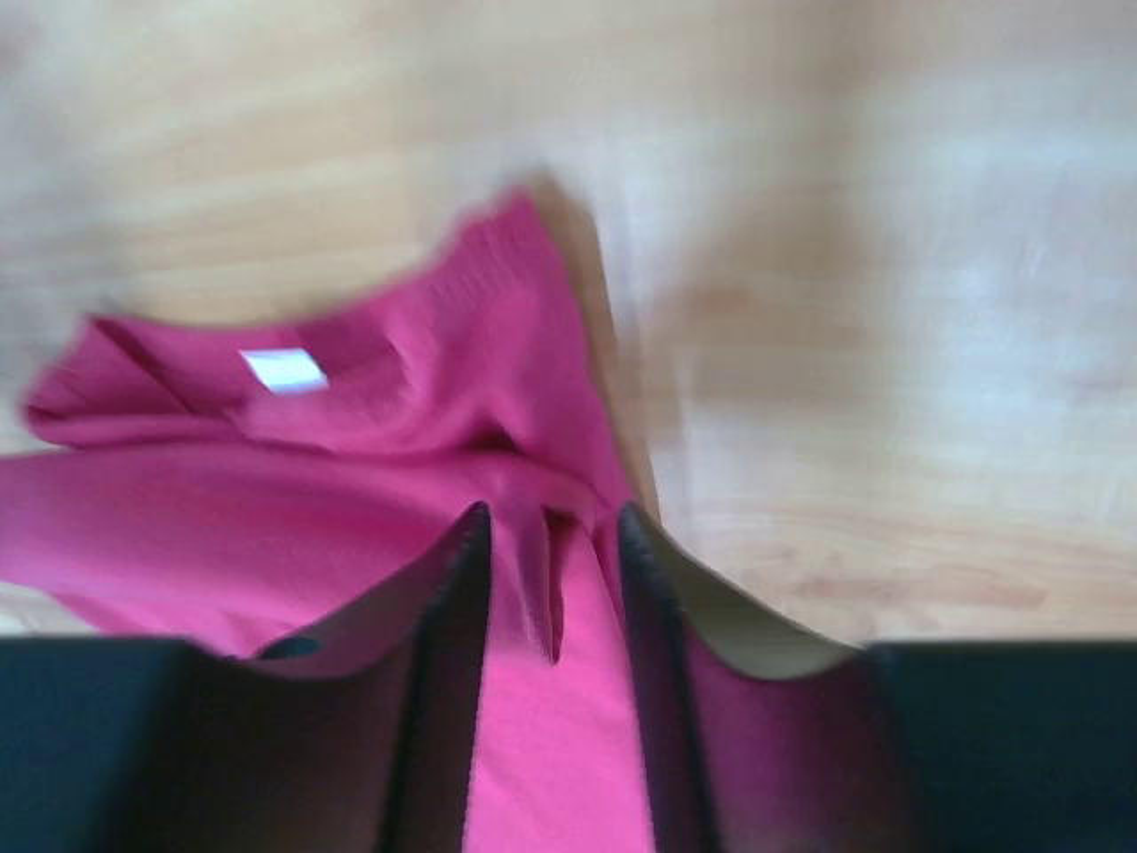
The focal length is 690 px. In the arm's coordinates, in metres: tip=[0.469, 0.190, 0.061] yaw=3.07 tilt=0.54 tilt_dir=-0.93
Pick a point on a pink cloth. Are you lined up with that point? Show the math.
Pink cloth: at (219, 510)
Where the gripper would land: (573, 492)
Offset right in the image ~ -0.090 m
Offset up in the image ~ -0.014 m
Image right, in the arm's axes = (cos(yaw), sin(yaw)) = (cos(3.07), sin(3.07)) = (-0.997, 0.072)
Image up, in the arm's axes = (-sin(yaw), cos(yaw)) = (-0.072, -0.997)
Move = offset right * image right + offset up * image up = -0.090 * (-0.997, 0.072) + (-0.014) * (-0.072, -0.997) = (0.091, 0.007) m
Goal = tip + move = (0.469, 0.190) + (0.091, 0.007) = (0.560, 0.197) m
Distance to move = sqrt(0.091**2 + 0.007**2) = 0.091 m
Lined up (within 0.02 m)? 0.091 >= 0.02, so no
